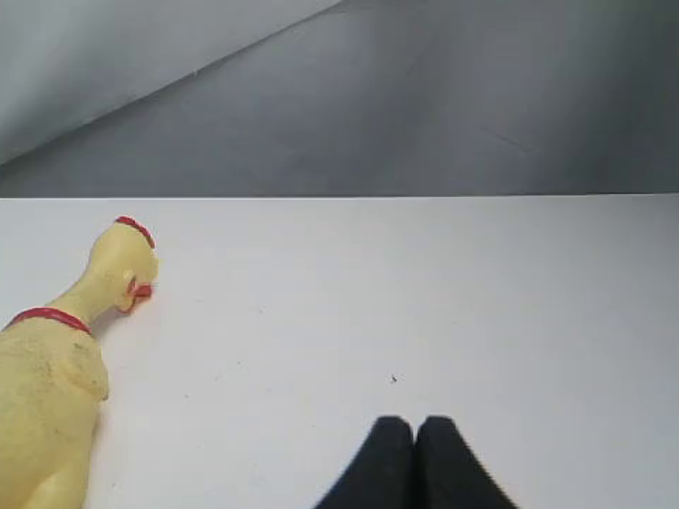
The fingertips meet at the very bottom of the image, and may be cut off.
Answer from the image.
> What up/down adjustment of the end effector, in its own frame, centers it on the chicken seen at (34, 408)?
Down by 3.3 inches.
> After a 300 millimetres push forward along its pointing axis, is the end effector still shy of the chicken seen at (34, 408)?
Nope.
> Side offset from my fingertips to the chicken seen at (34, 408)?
Left by 6.8 inches.
